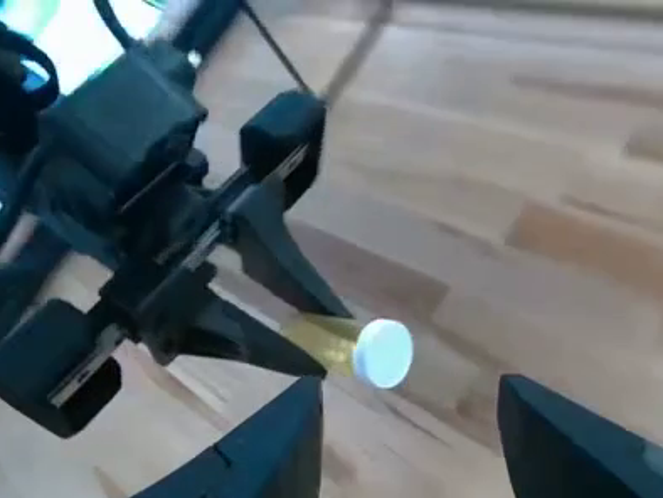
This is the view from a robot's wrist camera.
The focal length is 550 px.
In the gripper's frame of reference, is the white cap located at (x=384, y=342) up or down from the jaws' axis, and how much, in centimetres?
Down: 4.2 centimetres

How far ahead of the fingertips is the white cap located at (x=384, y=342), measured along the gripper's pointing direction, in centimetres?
11.8 centimetres

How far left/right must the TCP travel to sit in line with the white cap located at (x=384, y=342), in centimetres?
Left: 0.3 centimetres

